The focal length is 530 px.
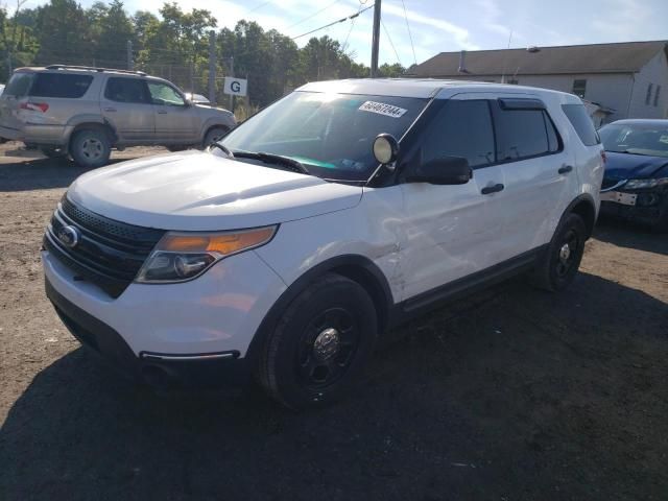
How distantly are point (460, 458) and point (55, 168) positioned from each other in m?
10.7

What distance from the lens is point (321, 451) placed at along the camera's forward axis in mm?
2744

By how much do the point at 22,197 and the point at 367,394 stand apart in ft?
22.6

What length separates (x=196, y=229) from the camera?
245cm

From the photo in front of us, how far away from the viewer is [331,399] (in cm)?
309

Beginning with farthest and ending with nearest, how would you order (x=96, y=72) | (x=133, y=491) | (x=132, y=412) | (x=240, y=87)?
1. (x=240, y=87)
2. (x=96, y=72)
3. (x=132, y=412)
4. (x=133, y=491)

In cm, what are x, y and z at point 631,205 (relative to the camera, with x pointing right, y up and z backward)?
(433, 66, -775)

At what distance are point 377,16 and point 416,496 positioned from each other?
18291mm

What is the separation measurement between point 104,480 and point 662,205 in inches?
317

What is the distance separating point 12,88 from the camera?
10.4 metres

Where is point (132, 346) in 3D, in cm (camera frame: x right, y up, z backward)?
(-94, -44, -248)

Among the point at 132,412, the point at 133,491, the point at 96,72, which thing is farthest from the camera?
the point at 96,72

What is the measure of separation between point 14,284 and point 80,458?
8.51 feet

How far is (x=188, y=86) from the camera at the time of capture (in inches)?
837

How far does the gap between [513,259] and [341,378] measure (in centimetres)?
203

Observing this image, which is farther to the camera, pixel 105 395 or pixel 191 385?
pixel 105 395

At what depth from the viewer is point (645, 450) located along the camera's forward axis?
2.95 m

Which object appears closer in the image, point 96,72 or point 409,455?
point 409,455

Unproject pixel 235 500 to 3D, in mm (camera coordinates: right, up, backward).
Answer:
(-440, -1114, -2375)

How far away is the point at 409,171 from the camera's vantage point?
3.22 metres

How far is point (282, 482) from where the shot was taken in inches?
98.7

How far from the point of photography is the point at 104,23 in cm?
6103

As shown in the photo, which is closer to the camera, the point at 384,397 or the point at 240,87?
the point at 384,397
